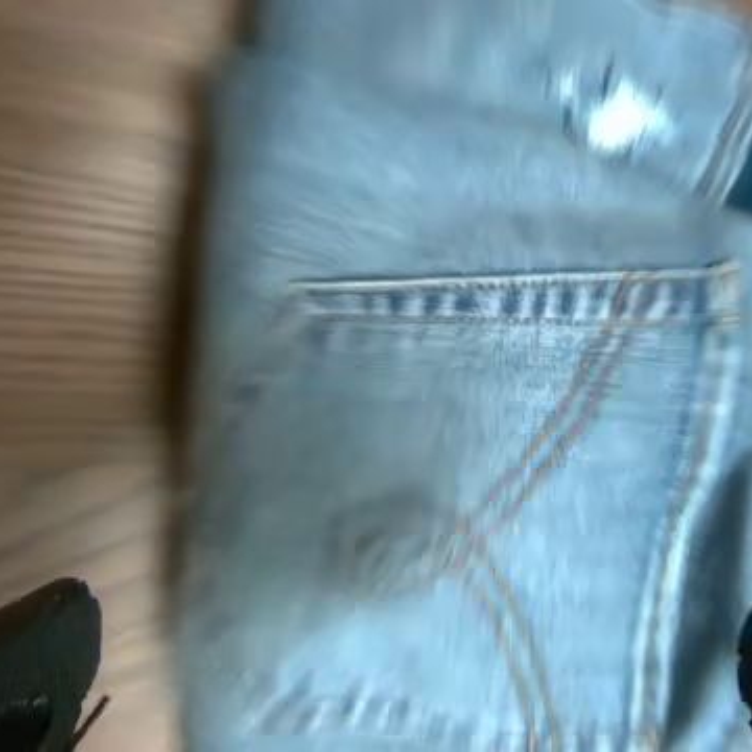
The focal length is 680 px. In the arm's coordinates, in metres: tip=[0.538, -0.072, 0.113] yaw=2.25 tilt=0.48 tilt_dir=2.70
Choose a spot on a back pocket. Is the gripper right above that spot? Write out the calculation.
Back pocket: at (466, 458)
Spot straight below the gripper: (248, 394)
Error right in the image ≈ 0.074 m
Error up in the image ≈ -0.031 m
Image right, in the arm's axes = (cos(yaw), sin(yaw)) = (cos(2.25), sin(2.25)) = (-0.628, 0.778)
Image up, in the arm's axes = (-sin(yaw), cos(yaw)) = (-0.778, -0.628)
Move = error right * image right + error up * image up = 0.074 * (-0.628, 0.778) + (-0.031) * (-0.778, -0.628) = (-0.022, 0.077) m
Target = tip + move = (0.538, -0.072) + (-0.022, 0.077) = (0.516, 0.005) m
Length of the move = sqrt((-0.022)^2 + 0.077^2) = 0.080 m
Lined up (within 0.02 m)? 0.080 >= 0.02, so no
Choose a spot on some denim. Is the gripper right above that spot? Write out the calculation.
Denim: at (604, 404)
Spot straight below the gripper: (248, 394)
Error right in the image ≈ 0.131 m
Error up in the image ≈ -0.017 m
Image right, in the arm's axes = (cos(yaw), sin(yaw)) = (cos(2.25), sin(2.25)) = (-0.628, 0.778)
Image up, in the arm's axes = (-sin(yaw), cos(yaw)) = (-0.778, -0.628)
Move = error right * image right + error up * image up = 0.131 * (-0.628, 0.778) + (-0.017) * (-0.778, -0.628) = (-0.069, 0.113) m
Target = tip + move = (0.538, -0.072) + (-0.069, 0.113) = (0.469, 0.041) m
Length of the move = sqrt((-0.069)^2 + 0.113^2) = 0.132 m
Lined up (within 0.02 m)? 0.132 >= 0.02, so no
